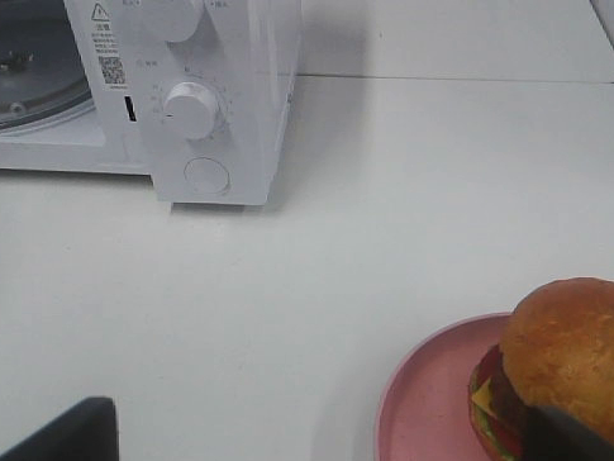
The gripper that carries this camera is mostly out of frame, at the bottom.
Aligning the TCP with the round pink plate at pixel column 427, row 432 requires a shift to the right.
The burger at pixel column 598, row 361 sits 182 millimetres from the gripper's fingertips.
